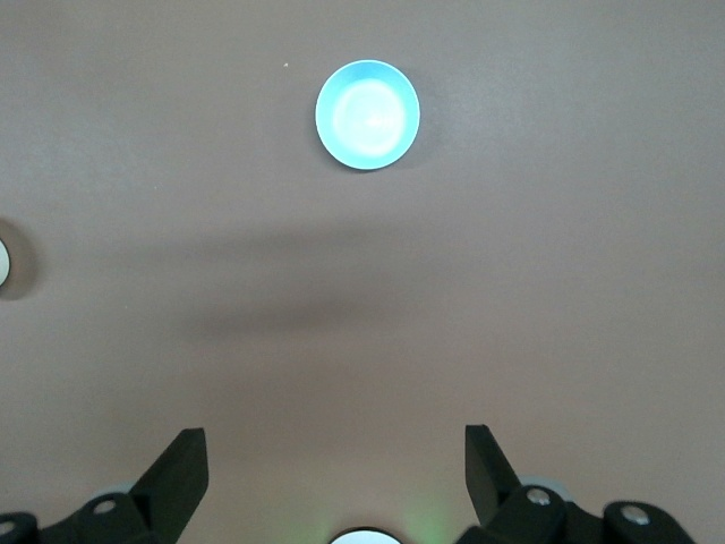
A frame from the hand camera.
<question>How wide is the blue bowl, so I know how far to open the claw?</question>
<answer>The breadth of the blue bowl is about 12.5cm.</answer>
